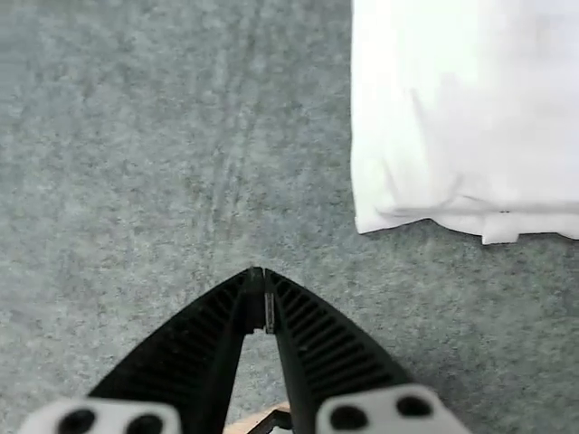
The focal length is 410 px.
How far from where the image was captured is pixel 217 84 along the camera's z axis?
181 millimetres

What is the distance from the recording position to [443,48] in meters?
0.174

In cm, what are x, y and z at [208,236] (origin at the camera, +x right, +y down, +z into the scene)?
(-3.4, 1.2, 19.8)

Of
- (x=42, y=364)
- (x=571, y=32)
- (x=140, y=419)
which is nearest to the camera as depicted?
(x=140, y=419)

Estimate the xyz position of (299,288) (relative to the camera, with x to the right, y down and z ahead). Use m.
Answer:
(0.006, 0.022, 0.118)

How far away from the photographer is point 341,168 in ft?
0.615

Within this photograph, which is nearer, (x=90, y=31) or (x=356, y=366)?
(x=356, y=366)

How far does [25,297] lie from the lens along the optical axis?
0.210 m

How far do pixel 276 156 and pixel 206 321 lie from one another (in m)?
0.099

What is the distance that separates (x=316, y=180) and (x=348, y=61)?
53 millimetres

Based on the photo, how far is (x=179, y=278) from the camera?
20.4 centimetres

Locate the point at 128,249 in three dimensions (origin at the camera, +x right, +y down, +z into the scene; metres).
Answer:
(-0.073, 0.018, 0.201)

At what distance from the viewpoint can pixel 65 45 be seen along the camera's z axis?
179 mm

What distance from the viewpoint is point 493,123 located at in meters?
0.180

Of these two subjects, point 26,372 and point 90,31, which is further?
point 26,372

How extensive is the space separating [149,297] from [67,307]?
44 mm

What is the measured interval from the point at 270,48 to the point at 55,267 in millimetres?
148

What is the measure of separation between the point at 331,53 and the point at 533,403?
0.203 metres

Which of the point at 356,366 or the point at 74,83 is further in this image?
the point at 74,83

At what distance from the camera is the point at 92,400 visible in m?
0.075

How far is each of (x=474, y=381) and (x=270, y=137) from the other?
16.1 centimetres

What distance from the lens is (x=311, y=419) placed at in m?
0.076

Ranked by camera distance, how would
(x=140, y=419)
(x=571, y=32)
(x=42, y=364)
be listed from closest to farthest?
(x=140, y=419) → (x=571, y=32) → (x=42, y=364)
